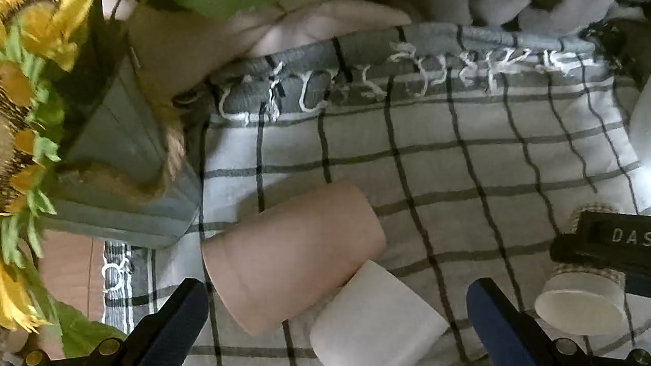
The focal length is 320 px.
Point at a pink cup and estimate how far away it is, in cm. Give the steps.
Pixel: (288, 256)
Edge pixels: (219, 294), (374, 212)
Size in the image = √((374 - 219)² + (294 - 212)²) = 175 px
Real size ≈ 10.5 cm
Depth = focal length · real size / size in the image = 320 · 10.5 / 175 = 19.2 cm
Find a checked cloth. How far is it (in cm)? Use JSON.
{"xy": [473, 138], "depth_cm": 26.4}
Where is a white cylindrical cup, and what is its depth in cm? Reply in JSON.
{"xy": [373, 332], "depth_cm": 15.6}
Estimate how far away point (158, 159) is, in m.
0.183
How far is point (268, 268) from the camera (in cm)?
17.3
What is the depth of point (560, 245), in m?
0.155
